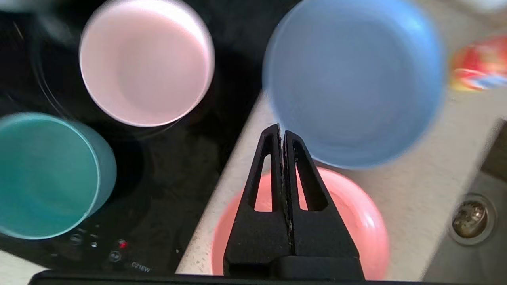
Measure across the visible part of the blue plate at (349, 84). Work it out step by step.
True size ≈ 21.4 cm
Endpoints: (263, 84), (446, 84)
Apparent size = 446 - 263 = 183 px
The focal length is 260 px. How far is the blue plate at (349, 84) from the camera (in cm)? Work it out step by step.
Distance from the camera = focal length * true size / apparent size = 260 * 21.4 / 183 = 30.4 cm
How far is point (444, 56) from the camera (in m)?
0.318
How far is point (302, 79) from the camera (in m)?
0.304
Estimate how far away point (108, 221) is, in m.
0.291
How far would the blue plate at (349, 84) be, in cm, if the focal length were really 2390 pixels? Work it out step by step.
Distance from the camera = focal length * true size / apparent size = 2390 * 21.4 / 183 = 279.5 cm
